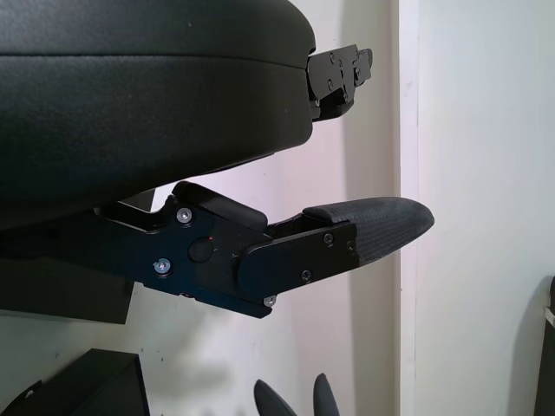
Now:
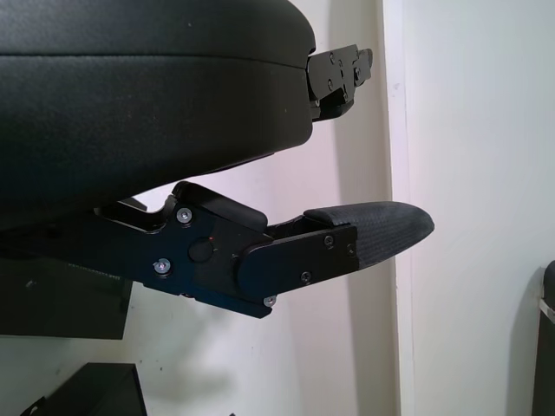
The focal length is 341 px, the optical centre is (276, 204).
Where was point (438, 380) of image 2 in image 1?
[438, 386]
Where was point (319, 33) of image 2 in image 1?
[332, 29]
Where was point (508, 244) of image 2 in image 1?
[515, 251]
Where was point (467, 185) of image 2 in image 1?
[476, 189]
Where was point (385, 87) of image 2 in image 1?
[397, 87]
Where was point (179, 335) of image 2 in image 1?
[180, 326]
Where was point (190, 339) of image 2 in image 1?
[191, 330]
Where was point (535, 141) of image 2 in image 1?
[548, 147]
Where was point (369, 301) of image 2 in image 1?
[372, 303]
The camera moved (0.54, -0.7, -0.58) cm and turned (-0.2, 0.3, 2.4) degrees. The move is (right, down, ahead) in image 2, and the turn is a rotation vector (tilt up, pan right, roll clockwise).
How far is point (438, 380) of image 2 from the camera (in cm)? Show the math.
Match in image 1: (438, 386)
Lens distortion: small
Without the rotation = (438, 386) rotated by (0.2, -0.3, -2.4) degrees = (443, 377)
Disparity in x = 443 - 438 = 5 px, too small to triangulate
Estimated depth ≈ 54.3 cm
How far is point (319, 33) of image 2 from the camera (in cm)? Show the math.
Match in image 1: (332, 29)
Lens distortion: small
Without the rotation = (332, 29) rotated by (0.2, -0.3, -2.4) degrees = (323, 25)
Disparity in y = 25 - 33 = -8 px, too small to triangulate
Estimated depth ≈ 48.4 cm
